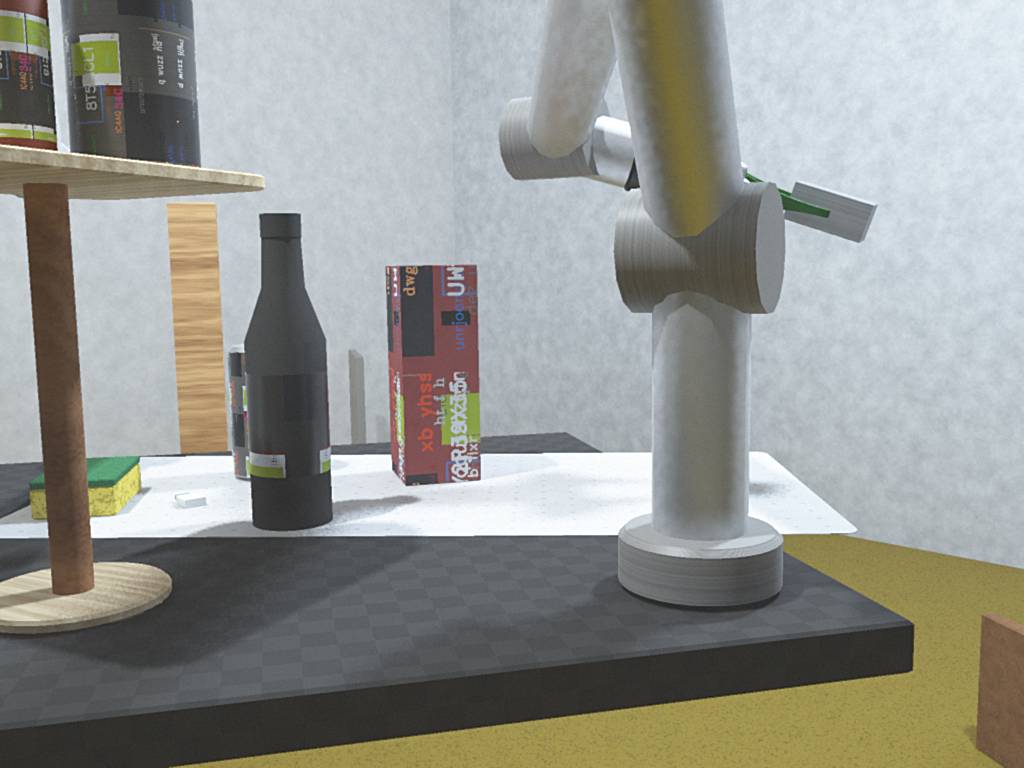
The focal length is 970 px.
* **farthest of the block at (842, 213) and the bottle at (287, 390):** The block.
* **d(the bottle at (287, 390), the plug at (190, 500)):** 15.7 centimetres.
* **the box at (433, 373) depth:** 84.8 centimetres.
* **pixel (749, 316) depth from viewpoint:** 55.0 centimetres.
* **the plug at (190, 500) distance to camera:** 78.5 centimetres.
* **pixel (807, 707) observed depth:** 233.2 centimetres.
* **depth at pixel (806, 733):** 220.3 centimetres.
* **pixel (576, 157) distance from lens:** 83.8 centimetres.
